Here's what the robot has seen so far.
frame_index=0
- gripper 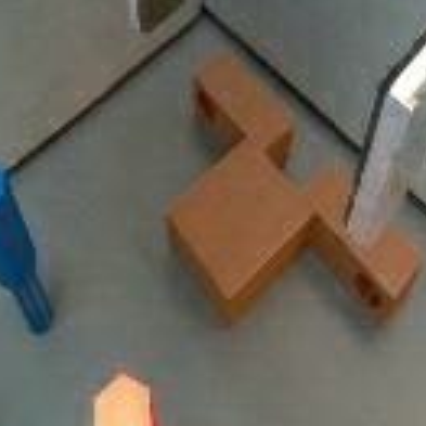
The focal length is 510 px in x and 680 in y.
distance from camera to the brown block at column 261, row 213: 308 millimetres
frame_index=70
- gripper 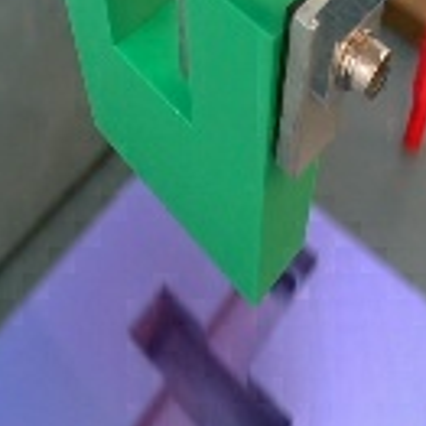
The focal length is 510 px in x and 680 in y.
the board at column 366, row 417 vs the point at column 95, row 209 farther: the point at column 95, row 209
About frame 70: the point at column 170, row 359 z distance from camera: 349 millimetres
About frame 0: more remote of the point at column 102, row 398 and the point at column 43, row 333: the point at column 43, row 333
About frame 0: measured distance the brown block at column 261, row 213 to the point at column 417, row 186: 114 millimetres
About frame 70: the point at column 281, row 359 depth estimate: 303 millimetres
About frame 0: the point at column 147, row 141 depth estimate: 376 millimetres
